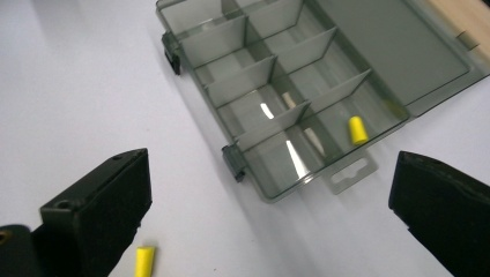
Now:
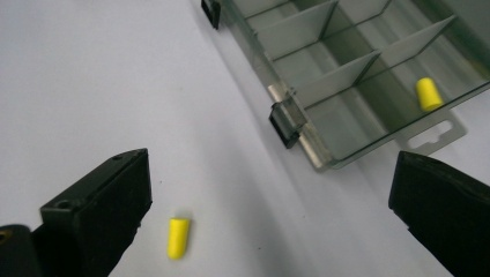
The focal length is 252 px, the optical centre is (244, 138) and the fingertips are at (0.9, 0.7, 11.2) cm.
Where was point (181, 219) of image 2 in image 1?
[147, 247]
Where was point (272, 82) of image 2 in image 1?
[222, 127]
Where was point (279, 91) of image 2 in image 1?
[227, 136]
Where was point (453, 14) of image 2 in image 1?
[370, 68]
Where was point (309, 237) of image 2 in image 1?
[257, 258]
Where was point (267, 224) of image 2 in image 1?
[221, 248]
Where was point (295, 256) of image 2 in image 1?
[245, 275]
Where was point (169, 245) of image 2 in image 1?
[136, 272]
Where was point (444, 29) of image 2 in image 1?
[365, 78]
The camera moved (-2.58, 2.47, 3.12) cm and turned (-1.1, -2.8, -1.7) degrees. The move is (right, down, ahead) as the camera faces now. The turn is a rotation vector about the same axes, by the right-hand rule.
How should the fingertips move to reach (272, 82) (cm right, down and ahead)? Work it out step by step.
In image 1: (222, 127)
Lens distortion: small
Without the rotation = (222, 127) rotated by (1.1, 2.8, 1.7) degrees = (235, 122)
Disparity in y = 122 − 82 = 40 px
Pixels from centre = 122 − 138 = -16 px
Depth = (focal length × move down − pixels from centre × move ahead) / disparity = (252 × 2.47 − (-16) × 3.12) / 40 = (622.44 − (-49.92)) / 40 = 672.36 / 40 = 16.8 cm
Right of the camera = (x − centre x) × depth / focal length = (272 − 244) × 16.8 / 252 = 1.9 cm
Down from the camera = (y − centre y) × depth / focal length = (82 − 138) × 16.8 / 252 = -3.7 cm
Offset = (right, down, depth) − fingertips = (1.9, -3.7, 16.8) − (0.9, 0.7, 11.2) = (1.0, -4.4, 5.6) cm
Between the fingers? no
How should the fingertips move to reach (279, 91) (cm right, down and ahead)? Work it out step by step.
In image 1: (227, 136)
Lens distortion: small
Without the rotation = (227, 136) rotated by (1.1, 2.8, 1.7) degrees = (239, 131)
Disparity in x = 239 − 279 = -40 px
Pixels from centre = 239 − 244 = -5 px
Depth = (focal length × move right − pixels from centre × move ahead) / disparity = (252 × (-2.58) − (-5) × 3.12) / (-40) = (-650.16 − (-15.6)) / (-40) = -634.56 / (-40) = 15.9 cm
Right of the camera = (x − centre x) × depth / focal length = (279 − 244) × 15.9 / 252 = 2.2 cm
Down from the camera = (y − centre y) × depth / focal length = (91 − 138) × 15.9 / 252 = -3.0 cm
Offset = (right, down, depth) − fingertips = (2.2, -3.0, 15.9) − (0.9, 0.7, 11.2) = (1.3, -3.7, 4.7) cm
Between the fingers? no
